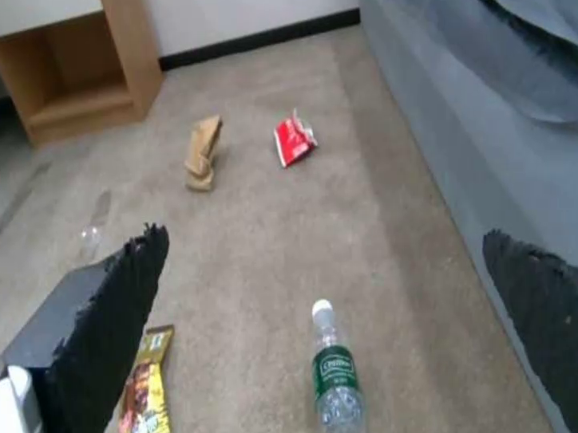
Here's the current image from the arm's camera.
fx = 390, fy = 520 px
* **the yellow-brown wrapper near (145,404) depth from viewpoint:** 56.0 cm.
* **the tan paper bag near (203,155) camera depth:** 96.4 cm.
* **depth separation pixel (96,409) to pixel (252,319):** 58.4 cm.
* **range to the red-and-white packet near (294,138):** 101.7 cm.
* **distance from the tan paper bag near (203,155) to the yellow-brown wrapper near (145,404):** 51.5 cm.
* **less depth (pixel (404,276) vs pixel (154,33)):** Pixel (404,276).
* **pixel (401,192) or pixel (120,108) in front:** Pixel (401,192).
* **pixel (154,33) ↔ pixel (252,319) distance:** 129.2 cm.
